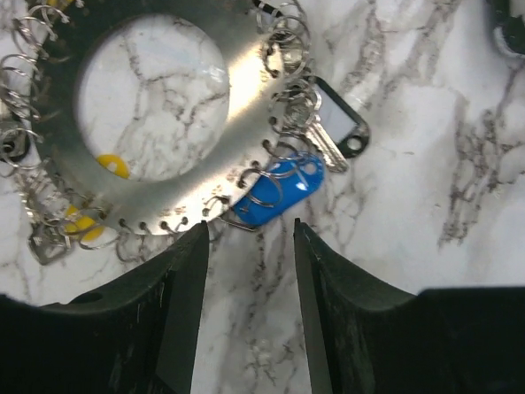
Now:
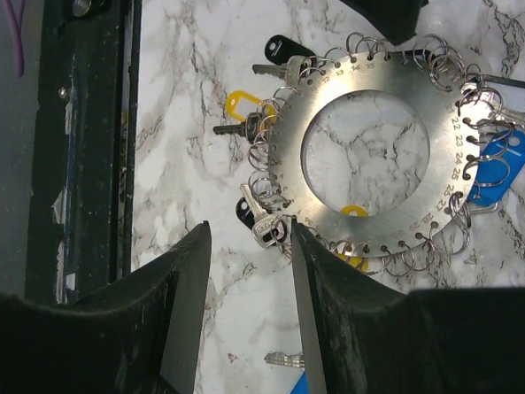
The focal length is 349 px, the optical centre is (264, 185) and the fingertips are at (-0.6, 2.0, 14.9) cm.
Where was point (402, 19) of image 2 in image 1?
out of view
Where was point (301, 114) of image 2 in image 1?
[107, 12]
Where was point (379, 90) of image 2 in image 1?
[208, 33]
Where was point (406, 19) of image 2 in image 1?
out of view
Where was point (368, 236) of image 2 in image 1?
[113, 202]
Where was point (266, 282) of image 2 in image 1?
out of view
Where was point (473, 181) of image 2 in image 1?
[246, 191]
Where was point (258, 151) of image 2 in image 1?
[31, 30]
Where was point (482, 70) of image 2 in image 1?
[322, 72]
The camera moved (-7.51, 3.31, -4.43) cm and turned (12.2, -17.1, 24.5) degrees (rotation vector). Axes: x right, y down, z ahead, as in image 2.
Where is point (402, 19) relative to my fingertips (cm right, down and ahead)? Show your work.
In image 1: out of view, so can't triangulate
Depth ≈ 17.6 cm
Right of the camera = (x − centre x) × depth / focal length = (402 − 264) × 17.6 / 349 = 7.0 cm
Down from the camera = (y − centre y) × depth / focal length = (19 − 185) × 17.6 / 349 = -8.4 cm
Offset = (right, down, depth) − fingertips = (7.0, -8.4, 17.6) − (-0.6, 2.0, 14.9) = (7.6, -10.4, 2.7) cm
Between the fingers? no
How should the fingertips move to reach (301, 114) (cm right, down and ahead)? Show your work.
In image 1: (107, 12)
Lens distortion: small
With the camera's turn undone = (107, 12) rotated by (-12.2, 17.1, -24.5) degrees = (190, 154)
Parallax in x = 190 − 301 = -111 px
Pixels from centre = 190 − 264 = -74 px
Depth = (focal length × move right − pixels from centre × move ahead) / parallax = (349 × (-7.51) − (-74) × (-4.43)) / (-111) = (-2620.99 − 327.82) / (-111) = -2948.81 / (-111) = 26.6 cm
Right of the camera = (x − centre x) × depth / focal length = (301 − 264) × 26.6 / 349 = 2.8 cm
Down from the camera = (y − centre y) × depth / focal length = (114 − 185) × 26.6 / 349 = -5.4 cm
Offset = (right, down, depth) − fingertips = (2.8, -5.4, 26.6) − (-0.6, 2.0, 14.9) = (3.4, -7.4, 11.7) cm
Between the fingers? no
